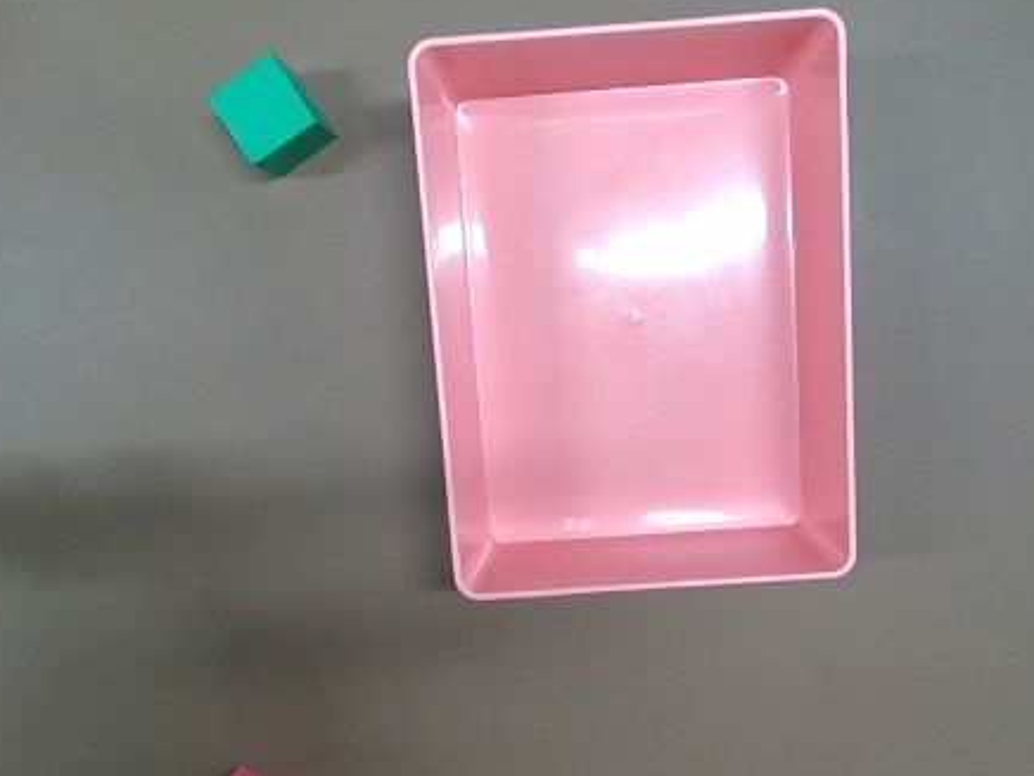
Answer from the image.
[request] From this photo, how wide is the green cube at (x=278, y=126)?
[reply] 5.4 cm
